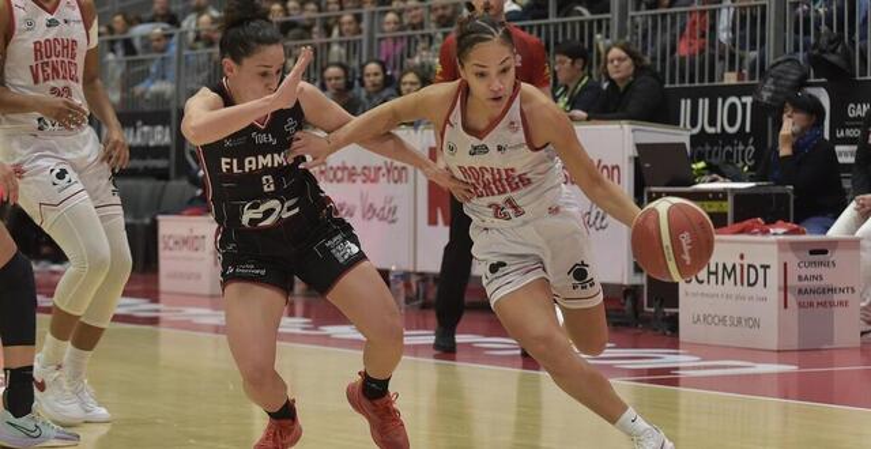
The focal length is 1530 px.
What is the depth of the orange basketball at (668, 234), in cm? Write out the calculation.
Opposite edges: (673, 196), (673, 282)
Actual size ≈ 29.7 cm
Size in the image = 282 - 196 = 86 px
Distance = focal length · actual size / size in the image = 1530 · 29.7 / 86 = 528.4 cm
